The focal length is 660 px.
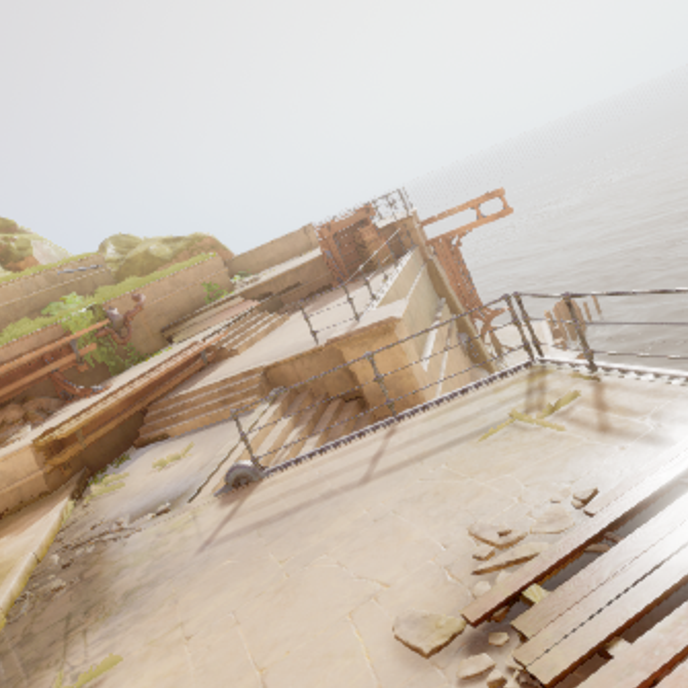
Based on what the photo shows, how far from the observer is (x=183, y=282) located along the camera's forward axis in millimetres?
20928

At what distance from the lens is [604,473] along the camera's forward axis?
5.99 meters

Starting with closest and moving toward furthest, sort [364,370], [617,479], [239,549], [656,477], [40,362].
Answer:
1. [656,477]
2. [617,479]
3. [239,549]
4. [364,370]
5. [40,362]

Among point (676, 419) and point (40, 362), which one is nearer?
point (676, 419)

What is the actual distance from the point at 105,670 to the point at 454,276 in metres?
20.3

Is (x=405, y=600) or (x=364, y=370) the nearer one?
(x=405, y=600)

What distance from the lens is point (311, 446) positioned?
11.9 meters

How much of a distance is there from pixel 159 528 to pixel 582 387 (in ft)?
18.9

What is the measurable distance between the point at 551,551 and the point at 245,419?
27.9 ft

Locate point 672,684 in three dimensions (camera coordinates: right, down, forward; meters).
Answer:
(1.66, 1.68, 3.71)

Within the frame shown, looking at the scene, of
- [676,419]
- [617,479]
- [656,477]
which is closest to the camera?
[656,477]

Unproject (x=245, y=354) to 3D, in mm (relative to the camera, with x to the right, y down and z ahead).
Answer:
(-2515, 157, 16790)

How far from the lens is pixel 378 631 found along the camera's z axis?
5.28m

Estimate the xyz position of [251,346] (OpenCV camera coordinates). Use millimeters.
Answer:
(-2490, -52, 17692)

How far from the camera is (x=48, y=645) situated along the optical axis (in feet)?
24.0

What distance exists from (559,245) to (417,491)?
5503cm

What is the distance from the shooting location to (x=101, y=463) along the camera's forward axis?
1397 cm

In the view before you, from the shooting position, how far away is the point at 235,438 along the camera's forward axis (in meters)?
11.9

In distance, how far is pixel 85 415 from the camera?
44.0 ft

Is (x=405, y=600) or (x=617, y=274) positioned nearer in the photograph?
(x=405, y=600)

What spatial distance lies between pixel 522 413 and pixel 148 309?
46.5ft

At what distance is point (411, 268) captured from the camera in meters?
21.0

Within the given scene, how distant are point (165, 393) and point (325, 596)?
34.8 ft
